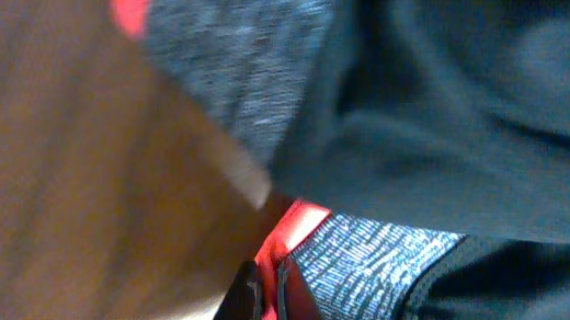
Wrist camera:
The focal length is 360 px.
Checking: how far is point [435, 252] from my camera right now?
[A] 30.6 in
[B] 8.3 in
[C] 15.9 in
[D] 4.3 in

D

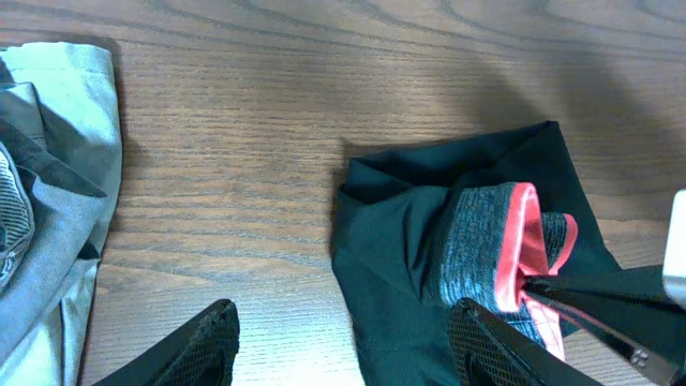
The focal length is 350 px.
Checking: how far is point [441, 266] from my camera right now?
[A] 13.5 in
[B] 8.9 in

B

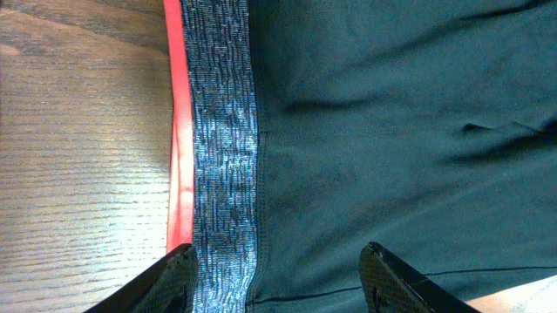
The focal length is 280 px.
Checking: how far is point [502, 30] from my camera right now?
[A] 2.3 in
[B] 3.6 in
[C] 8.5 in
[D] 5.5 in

C

